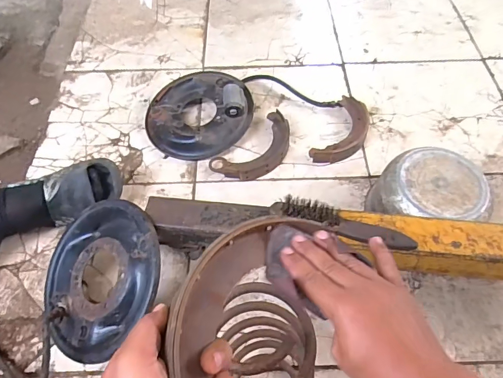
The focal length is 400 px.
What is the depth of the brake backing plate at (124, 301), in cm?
71.0
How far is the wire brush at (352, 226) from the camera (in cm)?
64.6
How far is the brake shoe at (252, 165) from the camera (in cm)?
95.8
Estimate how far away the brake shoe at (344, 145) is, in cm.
98.0
